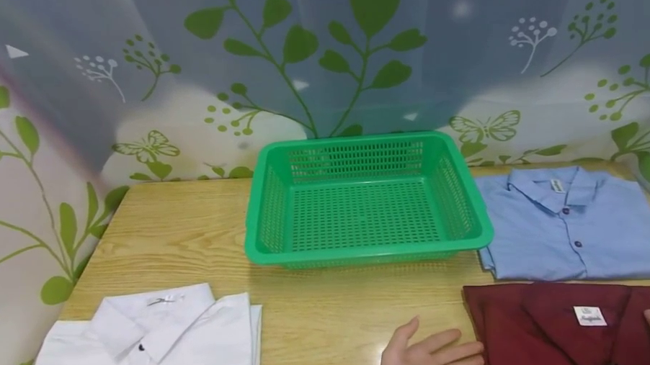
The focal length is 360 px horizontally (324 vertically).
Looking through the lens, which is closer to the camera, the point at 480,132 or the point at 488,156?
the point at 480,132

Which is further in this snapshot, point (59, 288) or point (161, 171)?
point (161, 171)

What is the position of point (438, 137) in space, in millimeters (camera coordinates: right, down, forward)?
(201, -90, 631)

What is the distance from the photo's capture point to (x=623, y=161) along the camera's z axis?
0.688m

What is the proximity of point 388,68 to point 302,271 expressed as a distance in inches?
14.77

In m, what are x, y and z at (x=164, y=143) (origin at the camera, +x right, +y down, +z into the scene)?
(-0.290, -0.079, 0.669)

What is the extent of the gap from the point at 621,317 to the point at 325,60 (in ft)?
1.813

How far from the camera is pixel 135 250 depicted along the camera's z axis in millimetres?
652

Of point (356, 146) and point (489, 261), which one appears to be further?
point (356, 146)

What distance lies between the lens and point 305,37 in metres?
0.483

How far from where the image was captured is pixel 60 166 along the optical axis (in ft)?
1.961

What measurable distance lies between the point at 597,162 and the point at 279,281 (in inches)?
26.23

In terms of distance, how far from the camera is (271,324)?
0.540 metres

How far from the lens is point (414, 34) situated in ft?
1.581

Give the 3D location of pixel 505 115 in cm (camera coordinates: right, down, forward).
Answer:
(29.6, -12.2, 57.6)

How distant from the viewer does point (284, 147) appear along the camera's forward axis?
0.656 metres

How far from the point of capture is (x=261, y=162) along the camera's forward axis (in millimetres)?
624

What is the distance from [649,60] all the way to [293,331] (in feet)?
2.185

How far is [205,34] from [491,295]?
548mm

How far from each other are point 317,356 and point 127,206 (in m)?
0.494

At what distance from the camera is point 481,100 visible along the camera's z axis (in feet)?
1.880
